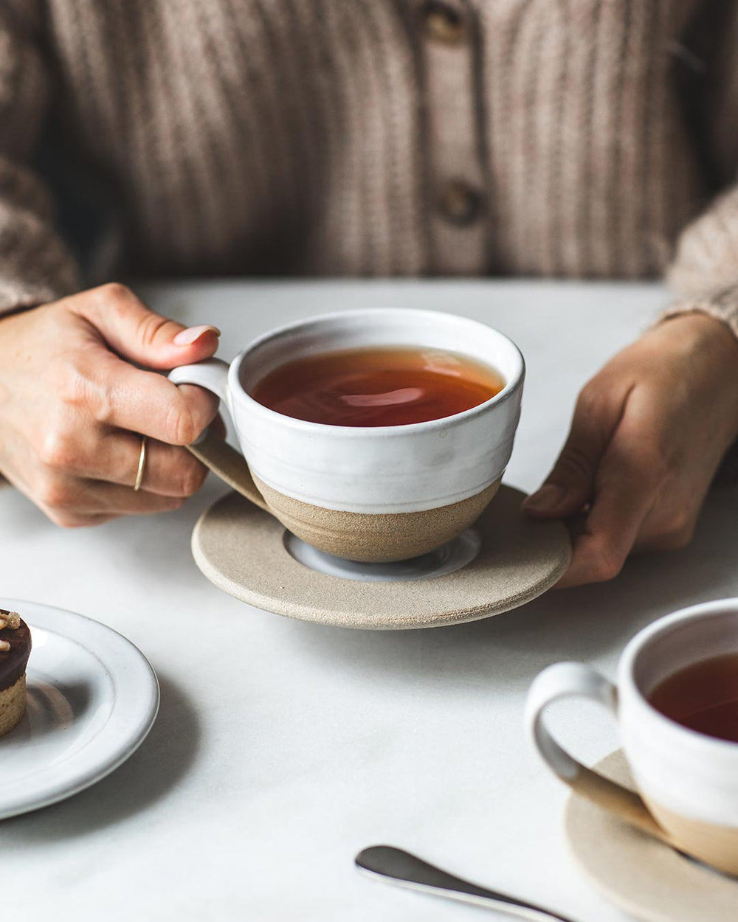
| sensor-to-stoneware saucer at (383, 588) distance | 56.4 cm |
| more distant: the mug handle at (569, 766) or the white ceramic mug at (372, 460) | The white ceramic mug |
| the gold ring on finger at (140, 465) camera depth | 62.3 cm |
